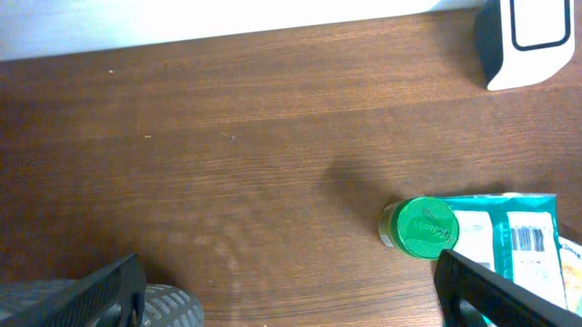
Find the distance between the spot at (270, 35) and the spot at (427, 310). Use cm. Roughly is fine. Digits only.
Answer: 45
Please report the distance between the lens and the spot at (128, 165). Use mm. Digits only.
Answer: 430
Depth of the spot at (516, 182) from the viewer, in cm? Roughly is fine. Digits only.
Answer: 40
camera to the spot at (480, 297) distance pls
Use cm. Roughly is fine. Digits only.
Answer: 7
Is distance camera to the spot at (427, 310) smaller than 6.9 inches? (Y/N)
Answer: N.
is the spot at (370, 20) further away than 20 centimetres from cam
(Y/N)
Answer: Y.
